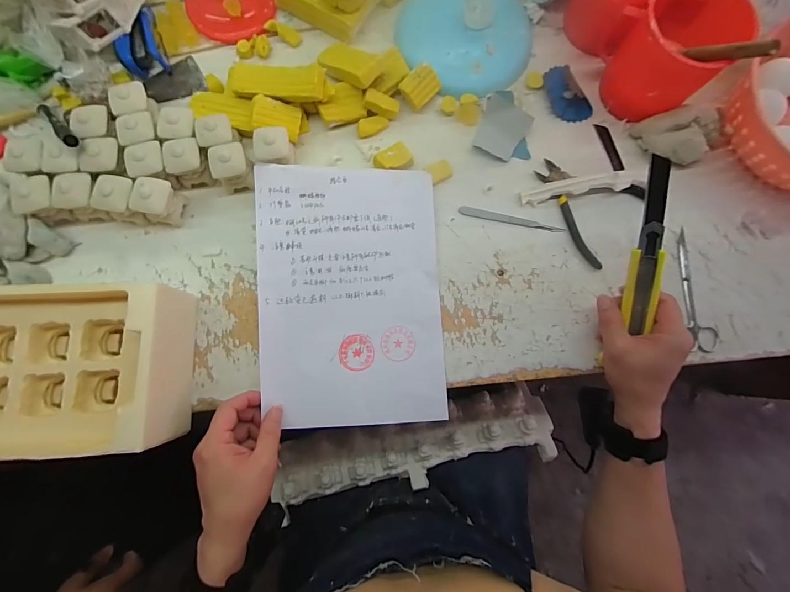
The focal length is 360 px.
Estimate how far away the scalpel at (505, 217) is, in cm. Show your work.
Opposite edges: (457, 209), (564, 231)
True size ≈ 13.8 cm
Apparent size = √((564 - 457)² + (231 - 209)²) = 109 px
Distance from the camera = focal length · true size / apparent size = 360 · 13.8 / 109 = 45.6 cm
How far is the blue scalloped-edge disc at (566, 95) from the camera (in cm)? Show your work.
Opposite edges: (550, 68), (582, 121)
True size ≈ 8.3 cm
Apparent size = √((582 - 550)² + (121 - 68)²) = 62 px
Distance from the camera = focal length · true size / apparent size = 360 · 8.3 / 62 = 48.2 cm
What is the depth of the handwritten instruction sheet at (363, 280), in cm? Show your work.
Opposite edges: (351, 169), (351, 426)
True size ≈ 29.8 cm
Apparent size = 426 - 169 = 257 px
Distance from the camera = focal length · true size / apparent size = 360 · 29.8 / 257 = 41.7 cm
